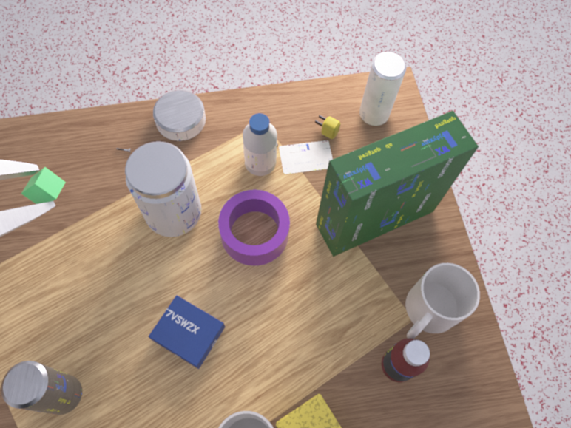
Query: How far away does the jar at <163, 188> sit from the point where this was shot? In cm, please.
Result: The estimated depth of the jar at <163, 188> from the camera is 70.5 cm.
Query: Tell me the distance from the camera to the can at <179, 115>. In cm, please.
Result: The can at <179, 115> lies at roughly 88.7 cm from the camera.
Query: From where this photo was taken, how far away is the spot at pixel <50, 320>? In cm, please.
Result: From the lens, the spot at pixel <50, 320> is about 77.8 cm away.
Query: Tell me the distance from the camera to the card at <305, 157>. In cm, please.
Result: The card at <305, 157> has a depth from the camera of 90.1 cm.
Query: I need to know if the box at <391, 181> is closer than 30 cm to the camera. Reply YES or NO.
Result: NO
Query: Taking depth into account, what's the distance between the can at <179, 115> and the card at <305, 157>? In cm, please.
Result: As the crow flies, the can at <179, 115> to the card at <305, 157> is 22.2 cm.
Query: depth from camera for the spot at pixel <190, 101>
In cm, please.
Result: The spot at pixel <190, 101> is at a depth of 89.9 cm.
